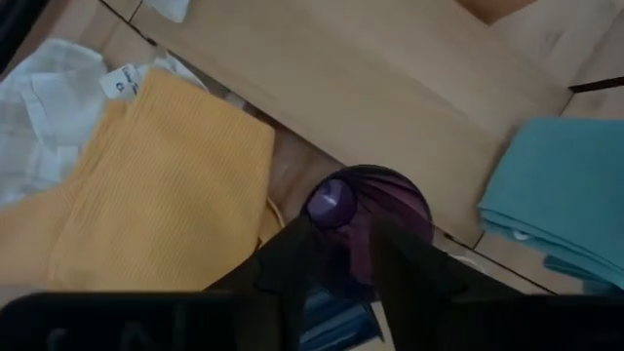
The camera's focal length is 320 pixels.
The gripper needs to line up with the empty purple tumbler at column 375, row 211; what side-to-side move does that take, in cm? Use signs: + is right.
=> 2.8
If the gripper moves 20 centimeters in the direction it points, is it still short of the empty purple tumbler at column 375, row 211, or not? Yes or no?
=> No
